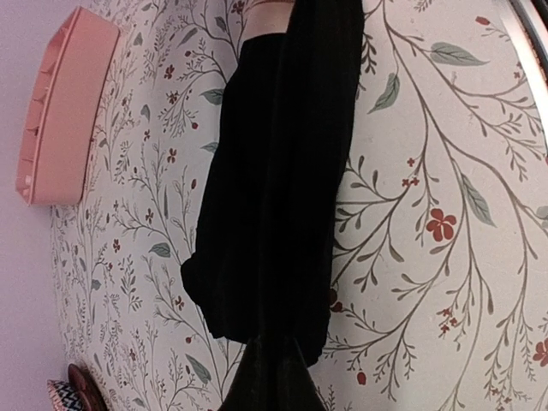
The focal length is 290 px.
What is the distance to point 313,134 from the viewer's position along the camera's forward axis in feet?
0.52

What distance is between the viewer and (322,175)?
0.514 feet

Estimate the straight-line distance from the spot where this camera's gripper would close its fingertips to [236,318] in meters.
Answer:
0.09

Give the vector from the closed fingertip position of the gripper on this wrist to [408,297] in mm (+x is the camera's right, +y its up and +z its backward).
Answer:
(71, 2, -41)

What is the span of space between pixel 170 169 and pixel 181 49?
0.412 feet

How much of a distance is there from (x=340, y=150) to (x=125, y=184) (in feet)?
0.79

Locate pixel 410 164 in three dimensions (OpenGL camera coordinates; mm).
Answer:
(72, 19, -139)

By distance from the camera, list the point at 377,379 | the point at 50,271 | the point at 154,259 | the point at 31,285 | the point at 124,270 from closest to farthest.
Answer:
the point at 377,379 < the point at 154,259 < the point at 124,270 < the point at 31,285 < the point at 50,271

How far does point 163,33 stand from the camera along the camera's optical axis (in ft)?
0.93

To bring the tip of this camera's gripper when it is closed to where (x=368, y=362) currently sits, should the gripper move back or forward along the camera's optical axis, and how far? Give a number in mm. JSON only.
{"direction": "forward", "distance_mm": 48}

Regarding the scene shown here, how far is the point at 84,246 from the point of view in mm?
357

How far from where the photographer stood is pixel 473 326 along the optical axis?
114mm

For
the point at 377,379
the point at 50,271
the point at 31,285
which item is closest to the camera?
the point at 377,379

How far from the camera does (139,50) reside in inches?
12.25

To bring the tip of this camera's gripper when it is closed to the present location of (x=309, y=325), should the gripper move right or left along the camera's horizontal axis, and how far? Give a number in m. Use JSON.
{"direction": "right", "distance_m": 0.021}

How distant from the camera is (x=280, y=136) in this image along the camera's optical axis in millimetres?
165

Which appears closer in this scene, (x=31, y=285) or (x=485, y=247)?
(x=485, y=247)

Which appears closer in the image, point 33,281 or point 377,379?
point 377,379

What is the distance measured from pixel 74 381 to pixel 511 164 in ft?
2.08

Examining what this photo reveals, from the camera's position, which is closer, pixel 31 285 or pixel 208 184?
pixel 208 184

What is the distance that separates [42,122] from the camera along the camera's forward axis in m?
0.29

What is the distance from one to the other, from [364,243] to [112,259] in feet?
0.93

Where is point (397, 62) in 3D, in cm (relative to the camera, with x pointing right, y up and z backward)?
(7.2, 8.0, -14.4)

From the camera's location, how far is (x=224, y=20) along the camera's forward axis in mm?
226

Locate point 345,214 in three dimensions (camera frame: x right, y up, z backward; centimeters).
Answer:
(4.1, -0.7, -15.8)

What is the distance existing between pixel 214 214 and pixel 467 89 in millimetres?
175

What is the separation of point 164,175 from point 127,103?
0.14 m
